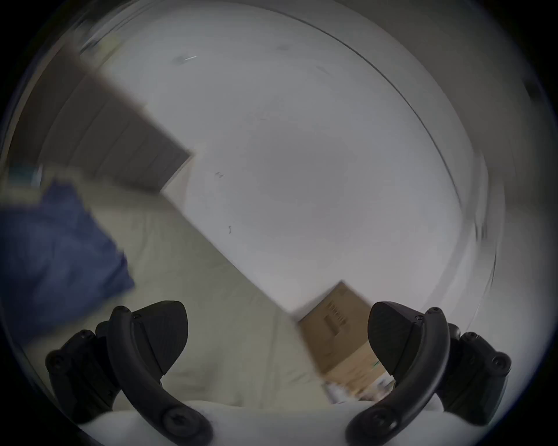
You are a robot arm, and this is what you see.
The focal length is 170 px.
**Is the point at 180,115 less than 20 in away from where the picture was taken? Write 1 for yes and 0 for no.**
0

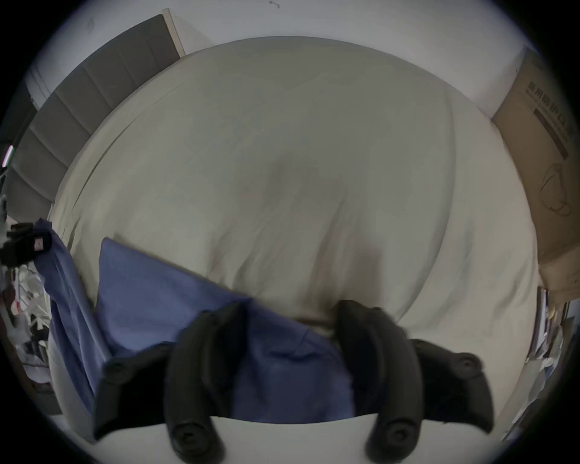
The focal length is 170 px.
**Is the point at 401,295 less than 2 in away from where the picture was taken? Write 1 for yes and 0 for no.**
0

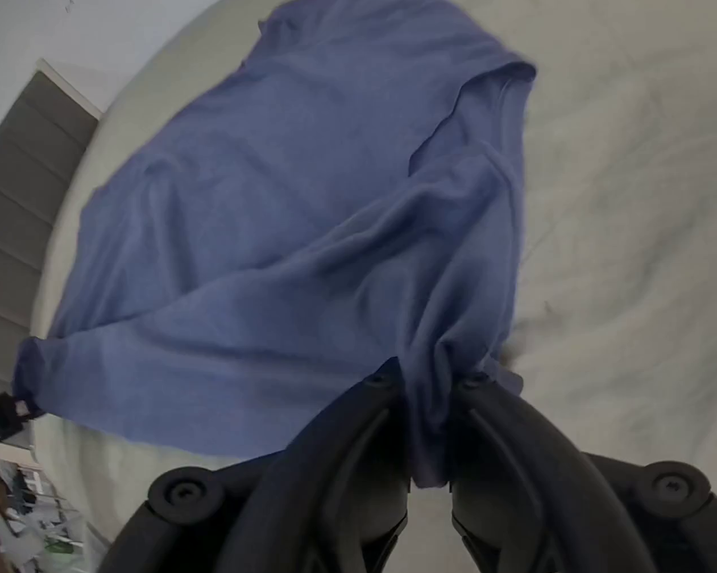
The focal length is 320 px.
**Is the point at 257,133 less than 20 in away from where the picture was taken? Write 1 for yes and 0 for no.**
1

